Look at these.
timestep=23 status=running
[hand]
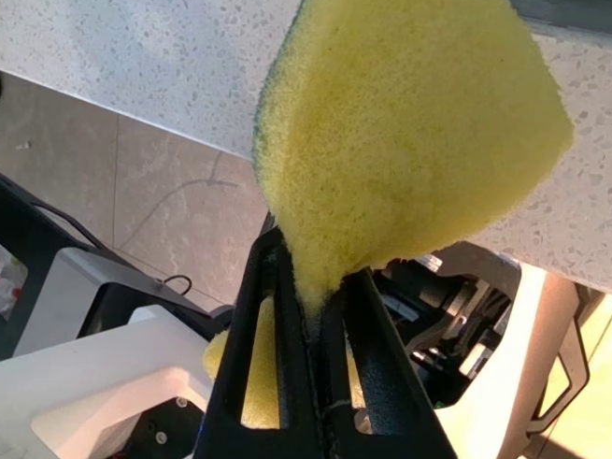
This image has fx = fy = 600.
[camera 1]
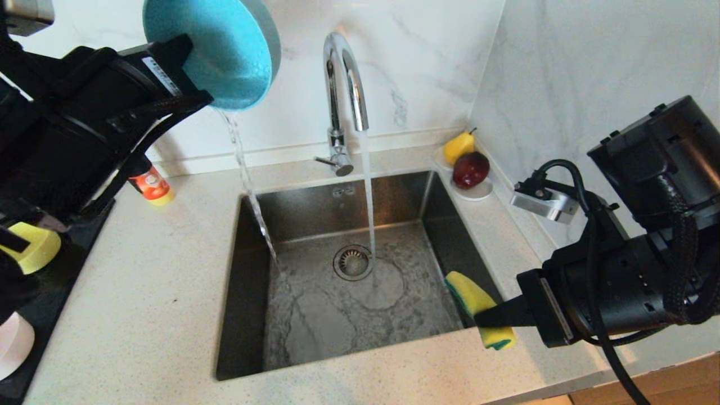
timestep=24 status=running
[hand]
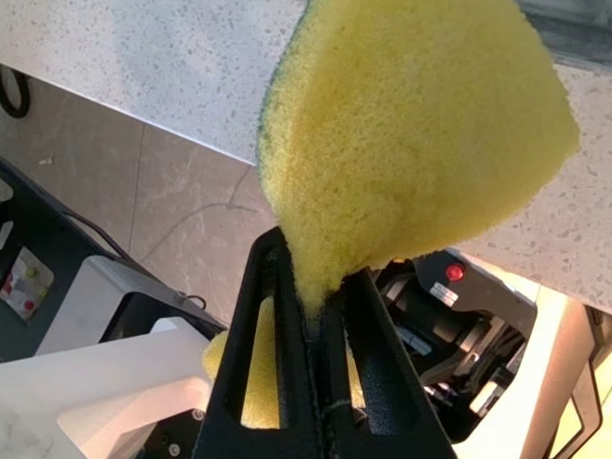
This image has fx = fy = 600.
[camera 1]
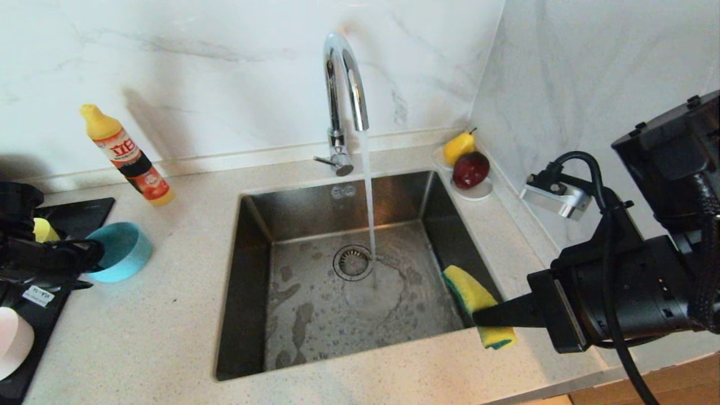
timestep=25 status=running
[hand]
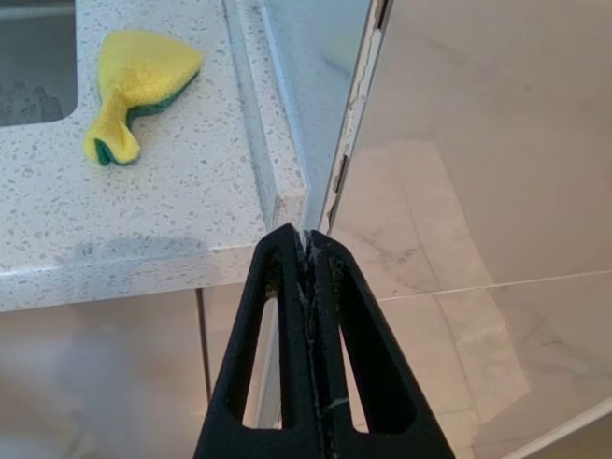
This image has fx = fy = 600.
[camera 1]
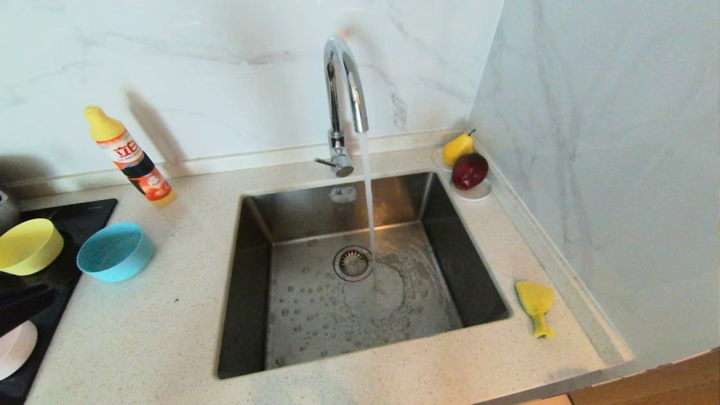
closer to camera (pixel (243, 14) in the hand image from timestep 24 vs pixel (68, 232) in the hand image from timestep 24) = pixel (243, 14) in the hand image from timestep 24
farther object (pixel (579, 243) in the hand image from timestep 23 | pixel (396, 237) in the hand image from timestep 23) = pixel (579, 243) in the hand image from timestep 23
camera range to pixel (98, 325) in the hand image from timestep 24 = 19.0 inches
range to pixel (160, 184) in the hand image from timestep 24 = 63.9 inches
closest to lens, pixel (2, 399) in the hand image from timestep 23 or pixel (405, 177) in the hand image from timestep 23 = pixel (405, 177) in the hand image from timestep 23
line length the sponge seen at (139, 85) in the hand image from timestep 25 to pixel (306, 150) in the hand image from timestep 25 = 4.8 inches
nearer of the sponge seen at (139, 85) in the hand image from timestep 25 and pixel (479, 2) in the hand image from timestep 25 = pixel (479, 2) in the hand image from timestep 25
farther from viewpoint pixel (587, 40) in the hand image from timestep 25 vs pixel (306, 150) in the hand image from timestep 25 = pixel (306, 150) in the hand image from timestep 25
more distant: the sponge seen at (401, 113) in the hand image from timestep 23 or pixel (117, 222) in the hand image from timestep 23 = pixel (117, 222) in the hand image from timestep 23
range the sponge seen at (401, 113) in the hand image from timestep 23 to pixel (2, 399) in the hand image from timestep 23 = 10.2 inches
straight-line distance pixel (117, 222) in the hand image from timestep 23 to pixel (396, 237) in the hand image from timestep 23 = 66.2 inches
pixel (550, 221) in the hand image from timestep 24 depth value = 11.7 inches
